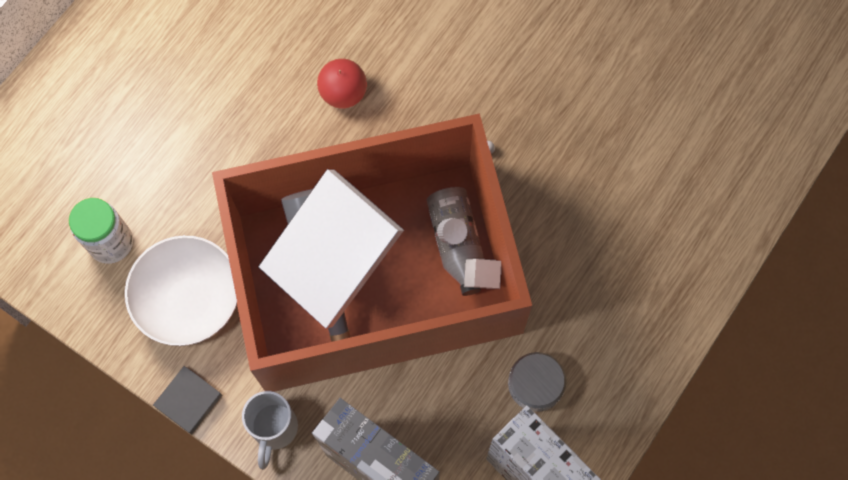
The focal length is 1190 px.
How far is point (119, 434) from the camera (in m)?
2.475
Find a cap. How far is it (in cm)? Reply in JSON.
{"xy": [452, 231], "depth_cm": 176.2}
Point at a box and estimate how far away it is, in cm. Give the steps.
Pixel: (330, 248)
Opposite edges: (293, 297), (366, 198)
Apparent size = √((366 - 293)² + (297 - 198)²) = 123 px
Actual size ≈ 18.0 cm
Distance from the camera = focal length · actual size / apparent size = 1190 · 18.0 / 123 = 174.1 cm
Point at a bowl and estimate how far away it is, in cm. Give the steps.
Pixel: (181, 291)
Opposite edges: (168, 238), (189, 344)
Apparent size = √((189 - 168)² + (344 - 238)²) = 108 px
Actual size ≈ 16.6 cm
Distance from the camera = focal length · actual size / apparent size = 1190 · 16.6 / 108 = 182.9 cm
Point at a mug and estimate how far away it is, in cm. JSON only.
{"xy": [269, 422], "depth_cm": 177.4}
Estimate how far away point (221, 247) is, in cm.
186.3
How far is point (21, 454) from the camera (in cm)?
246.3
